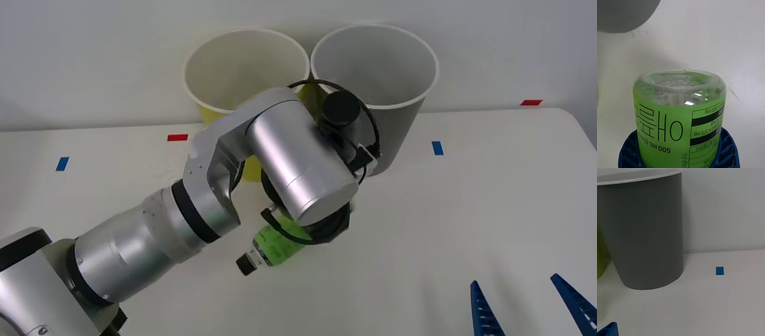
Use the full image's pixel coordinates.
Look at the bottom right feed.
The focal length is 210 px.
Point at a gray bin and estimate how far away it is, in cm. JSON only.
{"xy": [642, 233], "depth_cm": 40.7}
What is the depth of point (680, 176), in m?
0.390
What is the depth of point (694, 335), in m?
0.350
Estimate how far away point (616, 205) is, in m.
0.373
